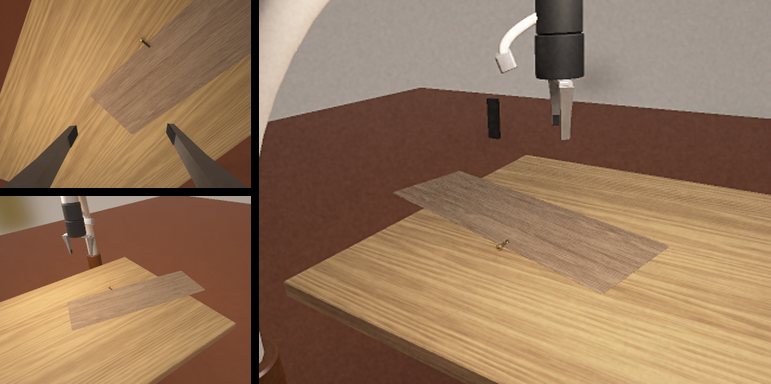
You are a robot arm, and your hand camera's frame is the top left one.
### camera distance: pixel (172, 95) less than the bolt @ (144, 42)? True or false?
false

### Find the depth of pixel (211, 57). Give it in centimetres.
around 29.9 centimetres

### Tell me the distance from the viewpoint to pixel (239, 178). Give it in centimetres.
around 153.9 centimetres

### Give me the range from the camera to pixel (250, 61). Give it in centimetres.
around 30.4 centimetres

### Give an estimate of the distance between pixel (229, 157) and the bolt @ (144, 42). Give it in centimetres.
around 190.4 centimetres

